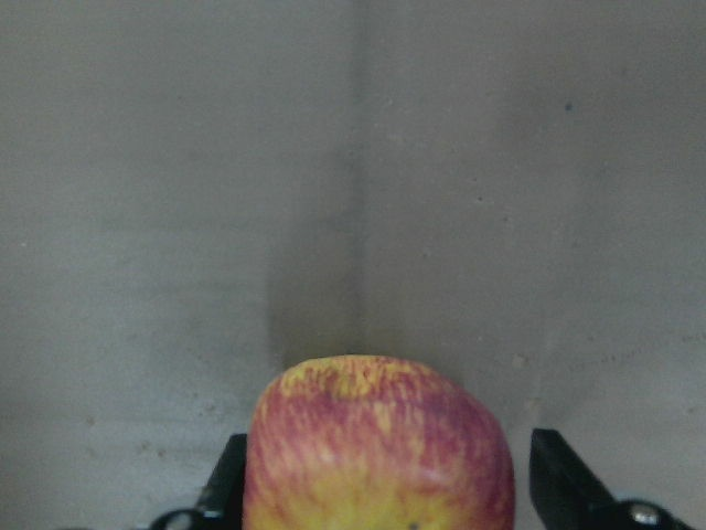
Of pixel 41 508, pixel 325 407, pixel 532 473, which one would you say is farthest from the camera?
pixel 41 508

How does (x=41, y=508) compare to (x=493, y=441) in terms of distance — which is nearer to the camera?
(x=493, y=441)

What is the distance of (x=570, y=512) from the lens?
12.0 cm

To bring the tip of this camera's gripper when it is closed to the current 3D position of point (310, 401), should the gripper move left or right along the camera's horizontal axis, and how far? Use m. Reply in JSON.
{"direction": "left", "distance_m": 0.023}

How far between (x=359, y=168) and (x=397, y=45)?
3.7 cm

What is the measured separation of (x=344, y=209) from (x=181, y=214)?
5.0cm

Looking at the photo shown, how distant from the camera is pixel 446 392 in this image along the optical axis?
140mm

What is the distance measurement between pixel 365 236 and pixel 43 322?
4.12 inches

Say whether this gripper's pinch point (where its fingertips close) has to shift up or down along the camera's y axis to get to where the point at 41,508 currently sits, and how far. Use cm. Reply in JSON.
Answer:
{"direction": "down", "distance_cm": 2.2}

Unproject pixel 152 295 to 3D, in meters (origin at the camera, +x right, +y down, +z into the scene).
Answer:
(-0.062, 0.009, 0.158)

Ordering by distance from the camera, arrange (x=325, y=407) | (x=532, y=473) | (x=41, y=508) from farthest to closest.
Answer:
(x=41, y=508) > (x=532, y=473) > (x=325, y=407)

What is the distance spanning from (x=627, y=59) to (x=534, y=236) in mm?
57

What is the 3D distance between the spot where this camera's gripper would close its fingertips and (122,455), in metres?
0.09

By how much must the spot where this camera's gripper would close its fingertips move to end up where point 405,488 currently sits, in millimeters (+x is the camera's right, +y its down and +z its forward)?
(-1, -7, -45)

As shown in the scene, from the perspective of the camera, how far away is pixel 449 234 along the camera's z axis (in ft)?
0.50

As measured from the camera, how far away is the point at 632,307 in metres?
0.15

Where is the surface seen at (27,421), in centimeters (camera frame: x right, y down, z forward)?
(-10.6, 5.0, 16.4)

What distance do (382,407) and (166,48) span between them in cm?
12.0

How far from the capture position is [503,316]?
15.4cm

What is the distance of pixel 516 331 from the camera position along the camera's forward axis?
0.15 meters

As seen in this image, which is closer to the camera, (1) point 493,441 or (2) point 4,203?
(1) point 493,441

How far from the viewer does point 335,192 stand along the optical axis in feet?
0.50

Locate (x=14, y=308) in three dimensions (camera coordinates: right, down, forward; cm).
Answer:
(-10.7, 1.4, 16.1)

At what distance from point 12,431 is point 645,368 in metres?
0.20

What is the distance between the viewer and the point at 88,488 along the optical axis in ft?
0.54

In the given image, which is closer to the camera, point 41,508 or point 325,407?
point 325,407

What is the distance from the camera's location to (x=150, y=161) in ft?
0.51
